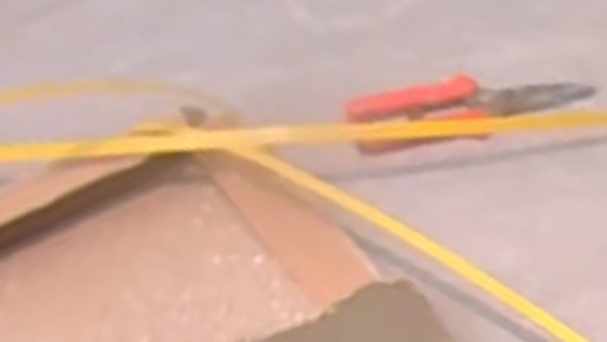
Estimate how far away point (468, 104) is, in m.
0.84
